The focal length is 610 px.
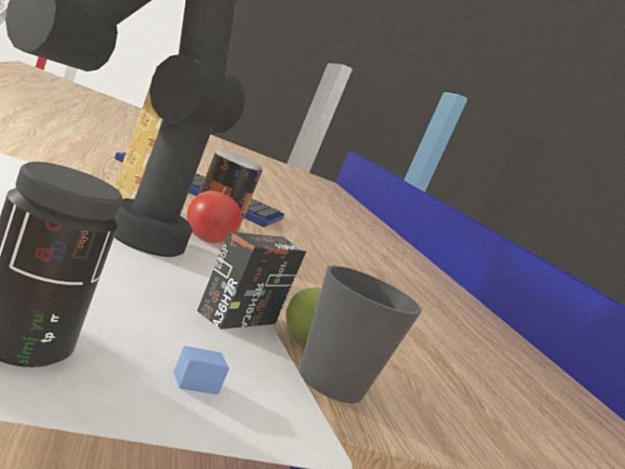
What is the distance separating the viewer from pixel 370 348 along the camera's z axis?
50.2 centimetres

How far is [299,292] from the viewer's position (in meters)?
0.61

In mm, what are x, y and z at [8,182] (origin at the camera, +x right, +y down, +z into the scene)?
(-358, -61, 710)

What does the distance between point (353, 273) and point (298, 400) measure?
134 mm

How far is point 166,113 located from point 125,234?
0.462 feet

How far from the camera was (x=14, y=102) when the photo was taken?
119.9cm

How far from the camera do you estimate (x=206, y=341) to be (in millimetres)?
524

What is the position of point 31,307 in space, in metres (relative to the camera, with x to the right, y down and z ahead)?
(-0.169, 0.044, 0.362)

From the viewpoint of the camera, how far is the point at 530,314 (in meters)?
1.05

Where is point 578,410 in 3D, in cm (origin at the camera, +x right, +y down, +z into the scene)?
(33.4, 22.1, 78.0)

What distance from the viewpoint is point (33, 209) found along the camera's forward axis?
35.1 centimetres

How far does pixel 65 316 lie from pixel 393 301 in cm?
29.5

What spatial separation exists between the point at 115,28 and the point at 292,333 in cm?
36.4

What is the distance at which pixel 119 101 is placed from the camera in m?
1.92

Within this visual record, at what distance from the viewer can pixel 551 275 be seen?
1.04 metres

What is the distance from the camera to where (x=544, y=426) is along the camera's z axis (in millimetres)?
672
